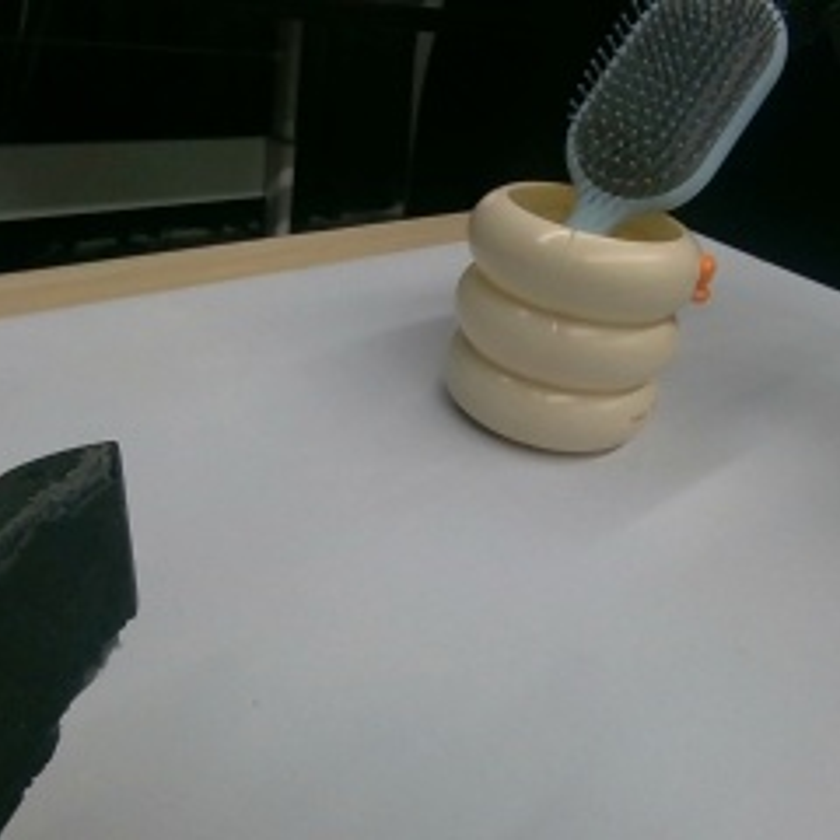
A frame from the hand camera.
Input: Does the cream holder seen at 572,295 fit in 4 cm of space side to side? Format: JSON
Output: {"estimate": false}
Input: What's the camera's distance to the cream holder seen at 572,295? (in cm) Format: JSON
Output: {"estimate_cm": 30.1}
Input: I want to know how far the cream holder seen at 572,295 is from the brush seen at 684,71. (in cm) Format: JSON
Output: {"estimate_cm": 11.3}
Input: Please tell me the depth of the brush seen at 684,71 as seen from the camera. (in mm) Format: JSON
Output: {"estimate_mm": 320}
